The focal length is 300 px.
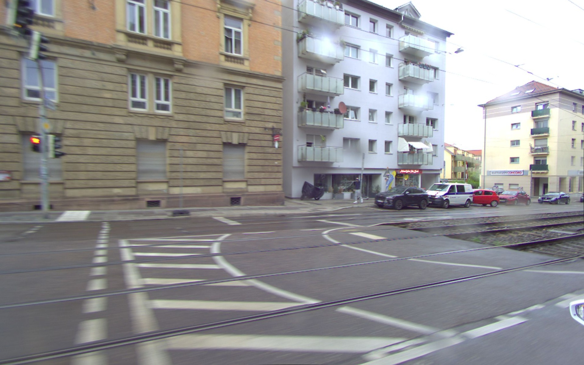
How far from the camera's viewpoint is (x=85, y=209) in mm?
13902

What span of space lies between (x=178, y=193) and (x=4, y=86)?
8.28 m

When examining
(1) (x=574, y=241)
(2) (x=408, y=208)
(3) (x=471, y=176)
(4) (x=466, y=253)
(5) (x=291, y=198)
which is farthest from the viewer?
(3) (x=471, y=176)

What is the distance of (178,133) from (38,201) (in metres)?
6.76

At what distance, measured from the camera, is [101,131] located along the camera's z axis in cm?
1447

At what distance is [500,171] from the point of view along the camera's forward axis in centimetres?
5194

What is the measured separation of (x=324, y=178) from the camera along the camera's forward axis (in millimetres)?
26644

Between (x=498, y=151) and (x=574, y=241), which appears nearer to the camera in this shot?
(x=574, y=241)

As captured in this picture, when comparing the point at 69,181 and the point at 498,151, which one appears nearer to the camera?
the point at 69,181

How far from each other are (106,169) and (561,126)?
201 feet

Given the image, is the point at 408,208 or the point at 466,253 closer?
the point at 466,253

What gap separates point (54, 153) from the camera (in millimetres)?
11841

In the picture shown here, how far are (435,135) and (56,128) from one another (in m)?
32.7

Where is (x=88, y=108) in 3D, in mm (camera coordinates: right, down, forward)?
(-9713, -3482, 14175)

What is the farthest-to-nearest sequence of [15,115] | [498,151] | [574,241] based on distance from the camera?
1. [498,151]
2. [15,115]
3. [574,241]

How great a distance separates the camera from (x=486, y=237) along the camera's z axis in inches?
387

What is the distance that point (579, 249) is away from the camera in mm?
8254

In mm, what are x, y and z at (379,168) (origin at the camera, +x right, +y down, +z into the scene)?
(8239, -1534, 29087)

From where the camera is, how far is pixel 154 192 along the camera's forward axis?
15.8 metres

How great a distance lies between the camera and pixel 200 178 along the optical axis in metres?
16.9

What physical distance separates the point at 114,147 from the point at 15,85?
437 cm

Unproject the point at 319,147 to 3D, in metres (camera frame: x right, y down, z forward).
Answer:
(1.98, -2.81, 23.68)

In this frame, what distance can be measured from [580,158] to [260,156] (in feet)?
201
